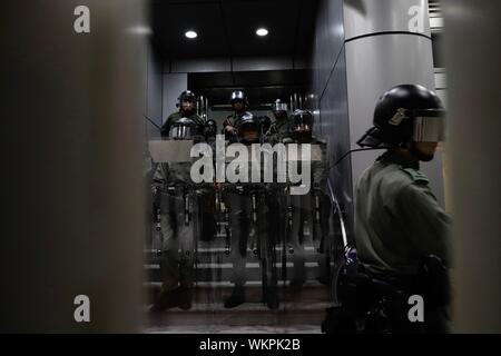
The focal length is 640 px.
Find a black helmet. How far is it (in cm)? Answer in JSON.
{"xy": [405, 117], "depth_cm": 257.6}
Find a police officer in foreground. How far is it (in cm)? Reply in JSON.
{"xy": [404, 198], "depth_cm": 229.8}
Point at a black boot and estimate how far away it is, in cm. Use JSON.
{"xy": [166, 300], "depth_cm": 414.0}
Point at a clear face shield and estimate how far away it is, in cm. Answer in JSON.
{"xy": [429, 126], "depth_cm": 246.0}
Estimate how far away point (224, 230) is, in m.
4.569
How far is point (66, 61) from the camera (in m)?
1.695
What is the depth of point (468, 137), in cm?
174.0
